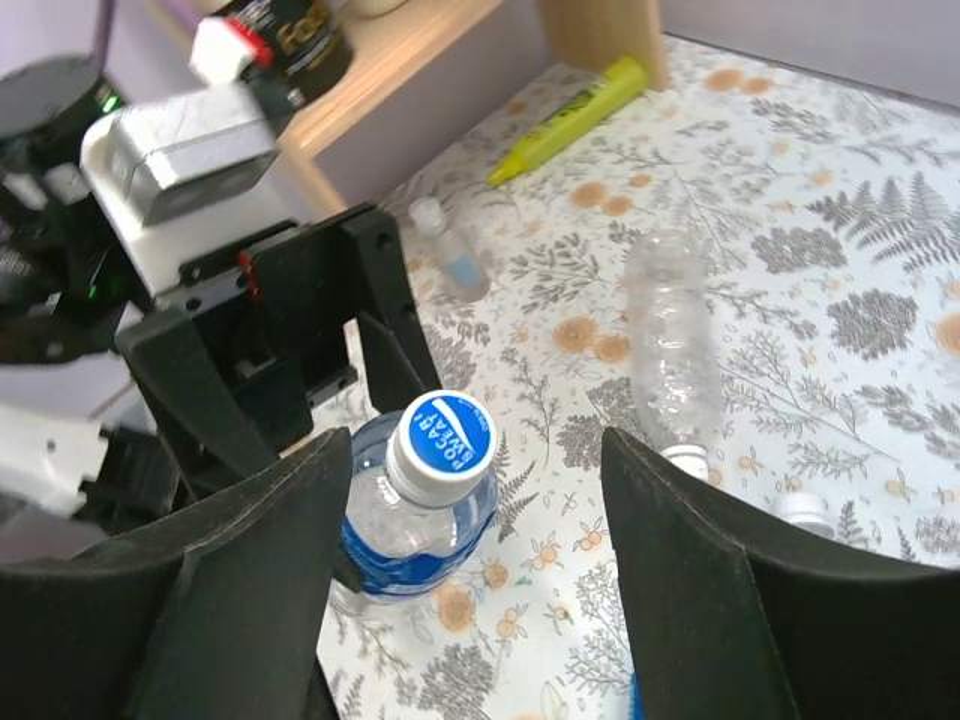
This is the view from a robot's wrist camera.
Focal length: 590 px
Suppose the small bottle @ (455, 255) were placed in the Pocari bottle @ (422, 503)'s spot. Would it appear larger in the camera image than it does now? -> yes
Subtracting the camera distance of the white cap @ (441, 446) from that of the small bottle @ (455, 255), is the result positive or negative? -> positive
